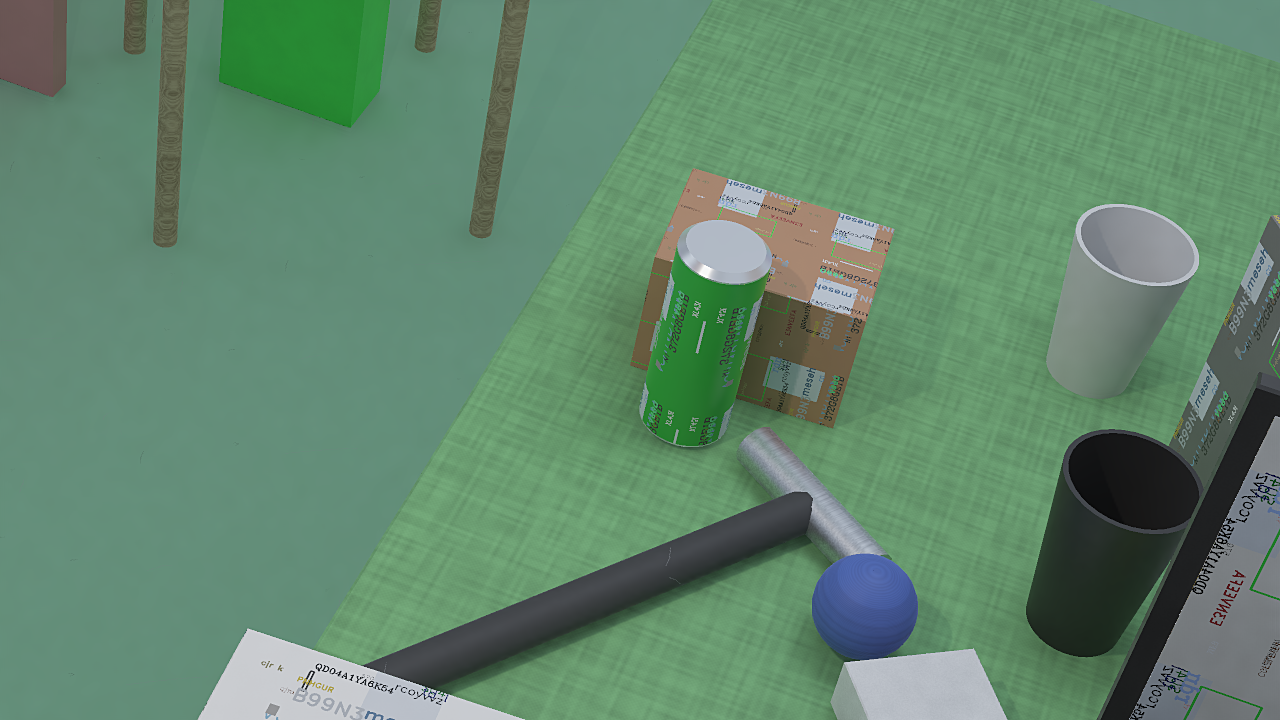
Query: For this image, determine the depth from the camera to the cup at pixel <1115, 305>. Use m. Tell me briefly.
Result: 1.42m, roughly.
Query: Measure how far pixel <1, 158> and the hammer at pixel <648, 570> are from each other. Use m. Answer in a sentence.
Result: It's about 1.81m.
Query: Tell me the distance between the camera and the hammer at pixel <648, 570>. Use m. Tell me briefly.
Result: Roughly 1.28m.
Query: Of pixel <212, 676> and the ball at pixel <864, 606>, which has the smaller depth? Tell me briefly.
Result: Should be the ball at pixel <864, 606>.
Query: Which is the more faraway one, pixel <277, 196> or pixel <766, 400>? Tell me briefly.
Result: Pixel <277, 196>, by depth.
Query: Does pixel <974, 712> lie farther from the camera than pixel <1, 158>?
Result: No.
